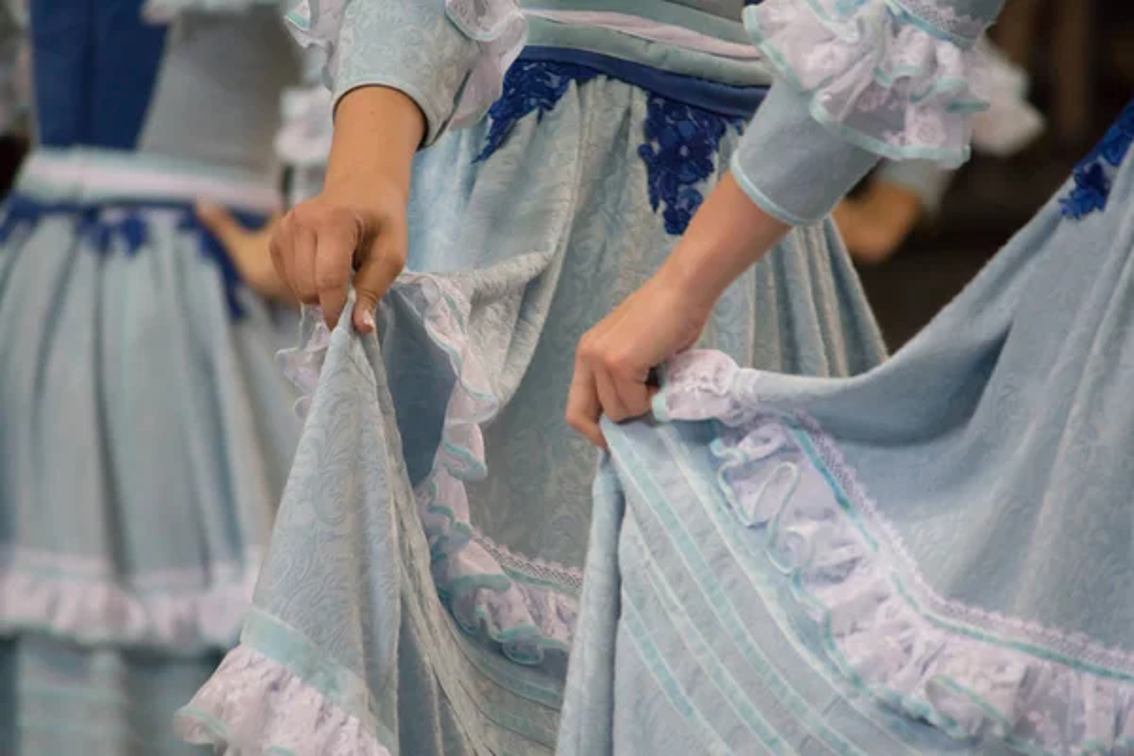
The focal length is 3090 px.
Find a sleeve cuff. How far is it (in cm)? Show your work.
Pixel: (796, 161)
Opposite edges: (753, 120), (838, 201)
Size in pixels = sqrt((838 - 753)^2 + (201 - 120)^2) = 117 px
Actual size ≈ 8.3 cm
Depth = focal length * actual size / size in pixels = 3090 * 8.3 / 117 = 219.2 cm
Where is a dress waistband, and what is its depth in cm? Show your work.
Pixel: (138, 180)
Opposite edges: (21, 171), (278, 189)
Size in pixels = sqrt((278 - 21)^2 + (189 - 171)^2) = 258 px
Actual size ≈ 33.0 cm
Depth = focal length * actual size / size in pixels = 3090 * 33.0 / 258 = 395.2 cm
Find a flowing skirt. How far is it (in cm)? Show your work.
Pixel: (482, 429)
Opposite edges: (295, 753), (681, 106)
Size in pixels = sqrt((681 - 295)^2 + (753 - 106)^2) = 753 px
Actual size ≈ 60.0 cm
Depth = focal length * actual size / size in pixels = 3090 * 60.0 / 753 = 246.2 cm
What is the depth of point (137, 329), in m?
3.801
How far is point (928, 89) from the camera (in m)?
2.139
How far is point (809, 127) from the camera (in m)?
2.165
